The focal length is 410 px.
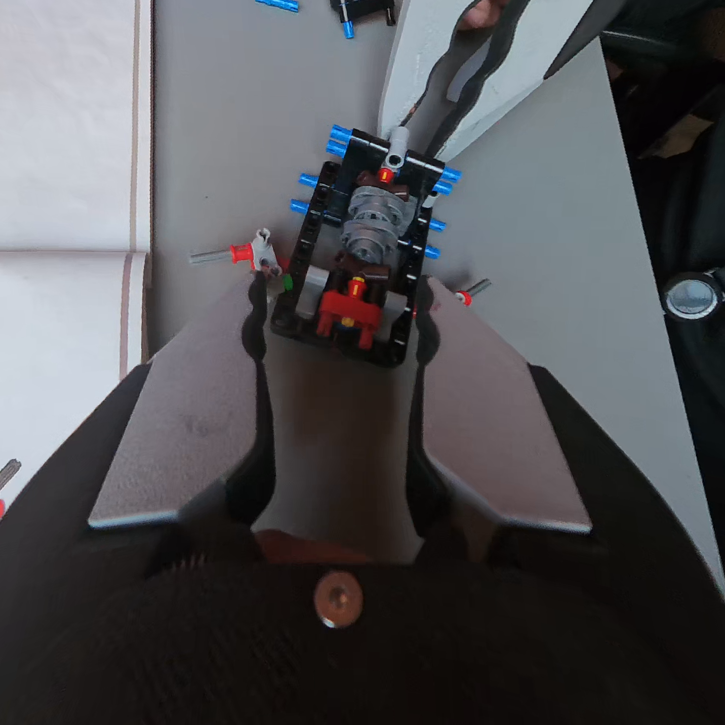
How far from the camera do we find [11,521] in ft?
0.204

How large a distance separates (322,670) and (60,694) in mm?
27

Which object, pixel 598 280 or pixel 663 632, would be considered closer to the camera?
pixel 663 632

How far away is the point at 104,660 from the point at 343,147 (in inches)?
6.51

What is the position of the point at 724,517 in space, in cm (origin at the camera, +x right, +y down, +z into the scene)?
(25.9, 10.6, 32.4)

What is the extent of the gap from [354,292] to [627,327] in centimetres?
15.7

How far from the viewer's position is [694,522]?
0.201 meters

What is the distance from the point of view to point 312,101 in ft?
0.643

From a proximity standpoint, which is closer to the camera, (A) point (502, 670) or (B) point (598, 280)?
(A) point (502, 670)

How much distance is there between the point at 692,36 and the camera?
347mm

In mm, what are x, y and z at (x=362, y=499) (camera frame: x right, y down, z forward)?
(-1, 49, 161)

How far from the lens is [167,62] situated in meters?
0.177

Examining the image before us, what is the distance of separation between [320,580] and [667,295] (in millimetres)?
309

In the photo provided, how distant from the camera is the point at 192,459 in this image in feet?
0.237

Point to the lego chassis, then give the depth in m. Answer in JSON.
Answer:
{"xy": [363, 249], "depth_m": 0.151}

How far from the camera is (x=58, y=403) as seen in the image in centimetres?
12.6

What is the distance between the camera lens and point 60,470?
0.069m
